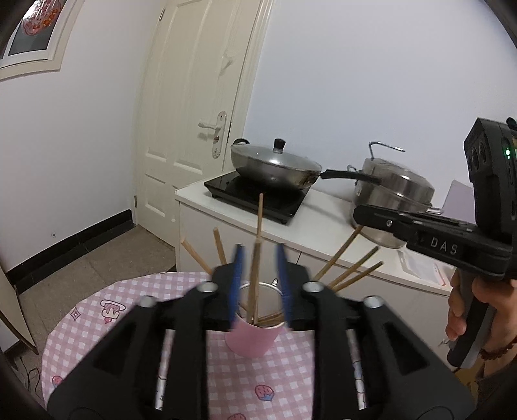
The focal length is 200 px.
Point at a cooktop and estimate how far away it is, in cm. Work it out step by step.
Pixel: (232, 188)
Edge pixels: (204, 184), (299, 206)
Span in the image = sqrt((299 - 204)**2 + (206 - 184)**2) = 98 px
Physical span ~ 28.3 cm
Depth = focal length * physical span / span in the image = 200 * 28.3 / 98 = 57.8 cm
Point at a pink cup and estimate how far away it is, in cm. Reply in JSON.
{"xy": [248, 340], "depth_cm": 21.6}
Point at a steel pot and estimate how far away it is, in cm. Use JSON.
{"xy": [275, 168], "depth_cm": 54.2}
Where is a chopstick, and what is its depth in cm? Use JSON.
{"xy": [196, 257], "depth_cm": 19.1}
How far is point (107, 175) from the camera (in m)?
1.197
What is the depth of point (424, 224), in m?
0.089
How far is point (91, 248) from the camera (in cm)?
108.6
